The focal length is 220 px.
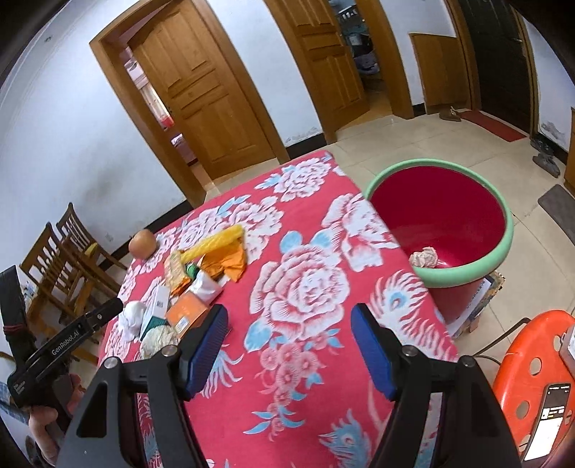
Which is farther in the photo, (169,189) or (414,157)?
(169,189)

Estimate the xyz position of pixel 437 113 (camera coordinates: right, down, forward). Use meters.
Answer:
(1.546, -1.424, 1.569)

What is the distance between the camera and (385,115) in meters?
1.856

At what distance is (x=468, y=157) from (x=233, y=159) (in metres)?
2.039

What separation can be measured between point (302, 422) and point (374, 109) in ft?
9.215

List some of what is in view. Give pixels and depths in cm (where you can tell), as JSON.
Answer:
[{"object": "crumpled paper", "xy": [424, 257], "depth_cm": 42.5}, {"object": "orange pack", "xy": [187, 311], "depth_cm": 19.9}, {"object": "orange plastic stool", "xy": [532, 374]}]

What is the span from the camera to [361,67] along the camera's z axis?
2590 mm

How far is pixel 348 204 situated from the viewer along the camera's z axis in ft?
0.961

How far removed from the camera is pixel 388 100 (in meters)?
2.171

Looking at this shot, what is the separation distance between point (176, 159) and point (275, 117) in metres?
0.933

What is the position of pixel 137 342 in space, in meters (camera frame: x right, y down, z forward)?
(-0.246, 0.149, 0.272)

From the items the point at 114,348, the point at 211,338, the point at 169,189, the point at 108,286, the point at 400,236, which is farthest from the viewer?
the point at 169,189

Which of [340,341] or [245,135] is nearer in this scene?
[340,341]

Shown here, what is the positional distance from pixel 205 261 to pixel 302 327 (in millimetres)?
165

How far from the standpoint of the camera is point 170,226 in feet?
1.643

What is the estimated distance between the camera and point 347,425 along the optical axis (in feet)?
0.412

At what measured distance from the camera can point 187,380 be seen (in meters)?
0.063

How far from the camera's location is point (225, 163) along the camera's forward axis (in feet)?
6.729
